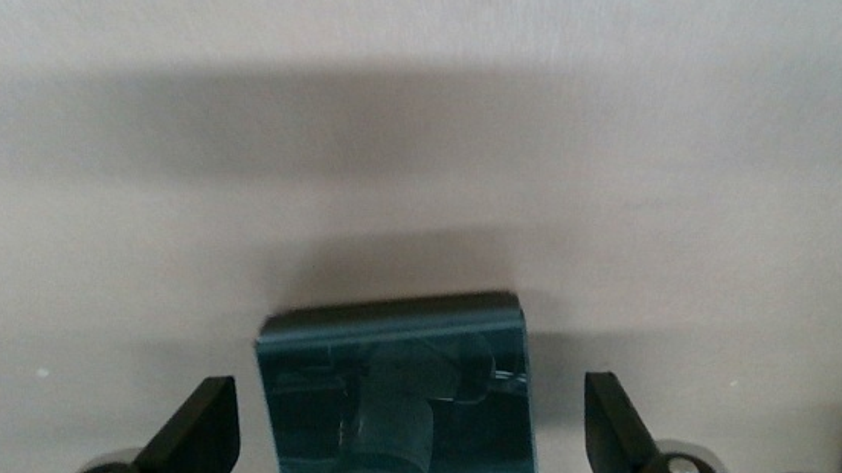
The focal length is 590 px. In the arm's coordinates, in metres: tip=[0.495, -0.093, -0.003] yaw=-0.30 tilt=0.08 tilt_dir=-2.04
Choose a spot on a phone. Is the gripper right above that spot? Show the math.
Phone: pixel (401, 427)
Going straight down, the gripper lands at: (411, 385)
Offset right in the image ≈ -0.001 m
Offset up in the image ≈ -0.003 m
Image right, in the arm's axes = (cos(yaw), sin(yaw)) = (cos(-0.30), sin(-0.30)) = (0.955, -0.296)
Image up, in the arm's axes = (-sin(yaw), cos(yaw)) = (0.296, 0.955)
Move = offset right * image right + offset up * image up = -0.001 * (0.955, -0.296) + (-0.003) * (0.296, 0.955) = (-0.002, -0.003) m
Target = tip + move = (0.495, -0.093) + (-0.002, -0.003) = (0.493, -0.096) m
Distance to move = sqrt((-0.002)^2 + (-0.003)^2) = 0.004 m
Lined up (within 0.02 m)? 0.004 < 0.02, so yes
